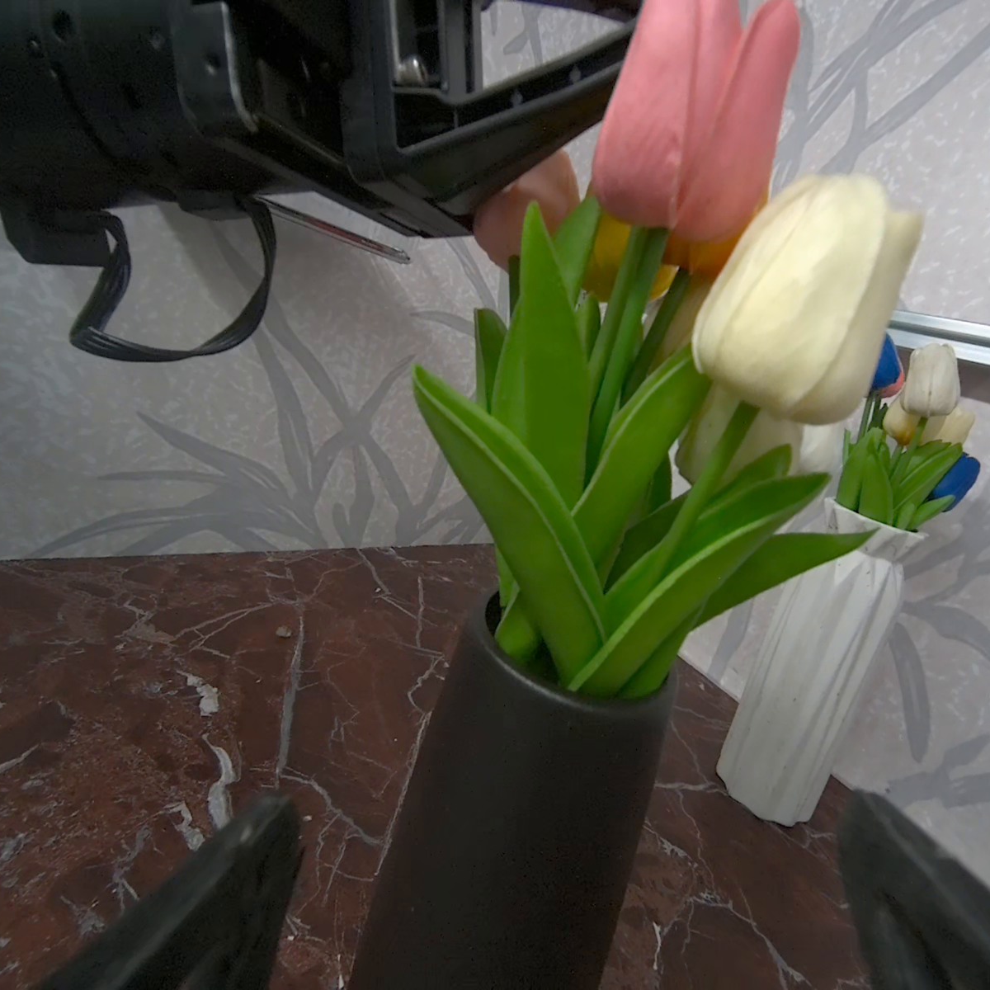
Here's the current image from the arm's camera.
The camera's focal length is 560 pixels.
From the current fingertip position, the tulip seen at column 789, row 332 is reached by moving 4.1 centimetres to the right, 6.8 centimetres up and 3.7 centimetres forward.
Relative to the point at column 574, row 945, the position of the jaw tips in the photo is higher.
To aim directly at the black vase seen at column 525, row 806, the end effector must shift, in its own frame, down.
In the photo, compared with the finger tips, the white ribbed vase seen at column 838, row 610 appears higher.
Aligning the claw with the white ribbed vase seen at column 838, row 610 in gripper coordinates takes 20.7 centimetres to the right and 16.4 centimetres down.
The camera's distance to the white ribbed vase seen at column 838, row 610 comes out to 40.7 centimetres.
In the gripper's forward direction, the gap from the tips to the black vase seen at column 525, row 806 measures 4.4 centimetres.
